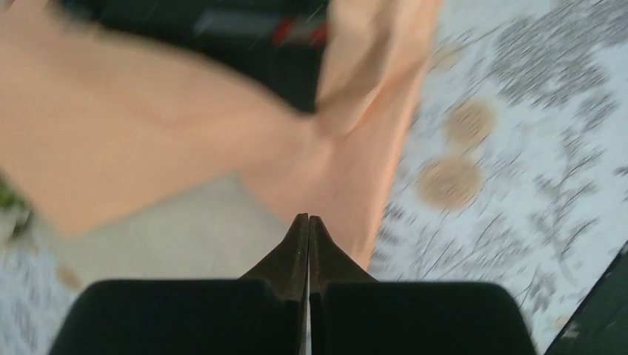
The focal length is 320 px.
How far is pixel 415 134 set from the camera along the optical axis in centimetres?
20.4

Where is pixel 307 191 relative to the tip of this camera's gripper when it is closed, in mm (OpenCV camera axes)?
(-4, -10, 90)

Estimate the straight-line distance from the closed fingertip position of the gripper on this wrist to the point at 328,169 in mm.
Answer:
83

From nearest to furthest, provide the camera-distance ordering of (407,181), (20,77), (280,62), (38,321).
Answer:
(280,62) < (407,181) < (20,77) < (38,321)

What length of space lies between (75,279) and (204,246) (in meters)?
0.196

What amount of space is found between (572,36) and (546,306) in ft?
0.595

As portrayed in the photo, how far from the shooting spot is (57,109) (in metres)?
0.251

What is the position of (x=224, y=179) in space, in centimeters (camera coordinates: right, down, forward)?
(-7.2, -0.1, 25.3)

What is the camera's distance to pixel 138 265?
0.322m

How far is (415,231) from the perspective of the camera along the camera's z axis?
0.756ft

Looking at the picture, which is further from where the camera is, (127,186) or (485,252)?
(127,186)

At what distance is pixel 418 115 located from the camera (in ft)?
0.652

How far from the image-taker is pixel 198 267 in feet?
0.988

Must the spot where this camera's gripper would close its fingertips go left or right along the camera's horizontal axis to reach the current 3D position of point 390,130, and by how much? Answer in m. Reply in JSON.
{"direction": "right", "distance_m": 0.050}

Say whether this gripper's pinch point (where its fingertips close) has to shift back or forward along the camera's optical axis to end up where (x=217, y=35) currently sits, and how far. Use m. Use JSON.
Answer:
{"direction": "back", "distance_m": 0.029}

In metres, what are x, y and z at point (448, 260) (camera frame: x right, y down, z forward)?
(0.098, 0.059, 0.233)

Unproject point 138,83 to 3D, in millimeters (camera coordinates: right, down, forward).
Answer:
(-131, -73, 234)

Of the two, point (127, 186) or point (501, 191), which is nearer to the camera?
point (501, 191)

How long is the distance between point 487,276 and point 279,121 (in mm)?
187

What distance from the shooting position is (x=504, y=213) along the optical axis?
209 mm

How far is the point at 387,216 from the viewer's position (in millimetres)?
231

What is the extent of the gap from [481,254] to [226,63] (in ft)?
0.683

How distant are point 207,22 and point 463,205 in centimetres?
18.6

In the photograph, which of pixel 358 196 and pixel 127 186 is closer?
pixel 358 196

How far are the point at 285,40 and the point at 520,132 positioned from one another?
0.151m

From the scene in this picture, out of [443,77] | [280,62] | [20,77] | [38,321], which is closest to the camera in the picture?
[280,62]

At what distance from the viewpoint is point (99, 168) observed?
0.870 ft
